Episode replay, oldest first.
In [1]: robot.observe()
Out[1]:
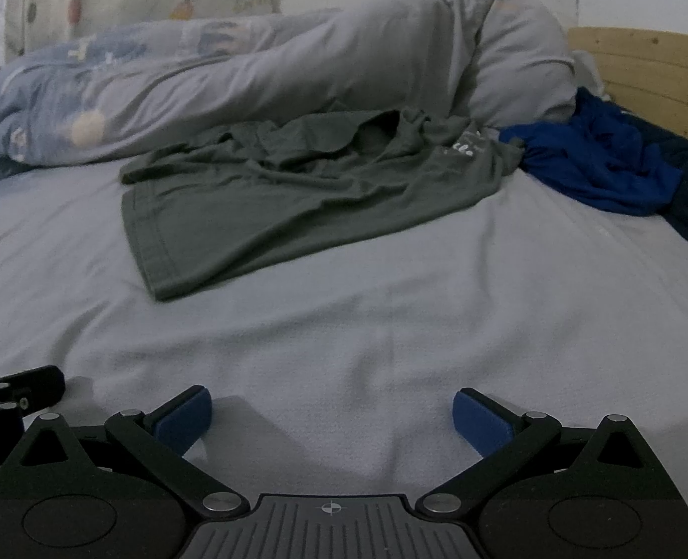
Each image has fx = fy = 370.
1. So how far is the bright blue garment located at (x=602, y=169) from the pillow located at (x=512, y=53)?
30.6 centimetres
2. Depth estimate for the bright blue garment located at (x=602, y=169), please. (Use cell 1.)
45.8 centimetres
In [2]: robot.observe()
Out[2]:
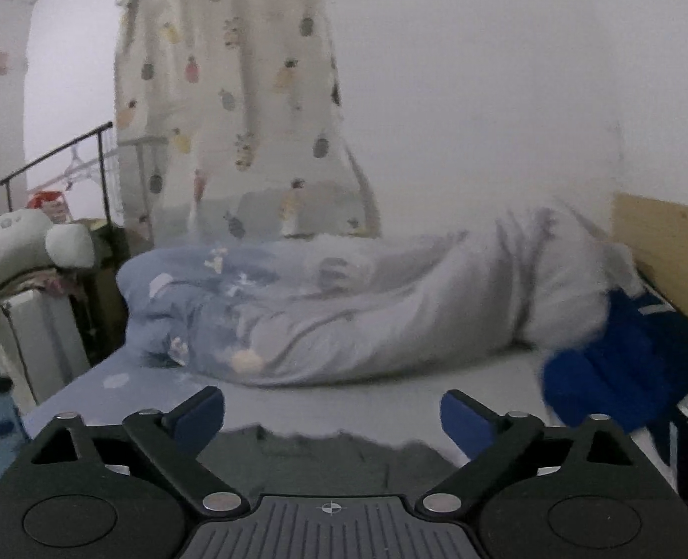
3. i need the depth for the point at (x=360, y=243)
115.1 centimetres
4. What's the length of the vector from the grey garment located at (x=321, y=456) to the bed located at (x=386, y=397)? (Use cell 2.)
23.1 centimetres
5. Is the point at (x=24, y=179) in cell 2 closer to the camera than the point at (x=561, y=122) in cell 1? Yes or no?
no
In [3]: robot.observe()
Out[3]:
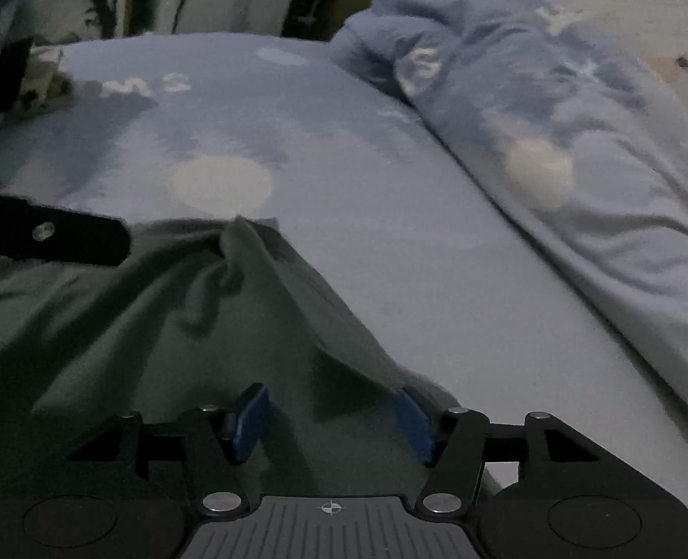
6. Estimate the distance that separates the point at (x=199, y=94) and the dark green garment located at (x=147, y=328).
32.5 centimetres
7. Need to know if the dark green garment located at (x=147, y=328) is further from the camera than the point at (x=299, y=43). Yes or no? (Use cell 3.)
no
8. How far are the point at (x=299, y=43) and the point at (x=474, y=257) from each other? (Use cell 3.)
56.3 centimetres
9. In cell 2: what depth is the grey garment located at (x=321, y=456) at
63.4 centimetres
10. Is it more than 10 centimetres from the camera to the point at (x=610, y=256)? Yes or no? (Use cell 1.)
yes
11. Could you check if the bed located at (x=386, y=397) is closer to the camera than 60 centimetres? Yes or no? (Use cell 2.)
no
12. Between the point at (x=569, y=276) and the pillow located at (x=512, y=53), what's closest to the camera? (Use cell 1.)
the point at (x=569, y=276)
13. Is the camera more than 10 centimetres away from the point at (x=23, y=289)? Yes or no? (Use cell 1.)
yes
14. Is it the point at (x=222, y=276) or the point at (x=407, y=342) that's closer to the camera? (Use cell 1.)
the point at (x=407, y=342)
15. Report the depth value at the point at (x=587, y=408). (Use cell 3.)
23.6 centimetres
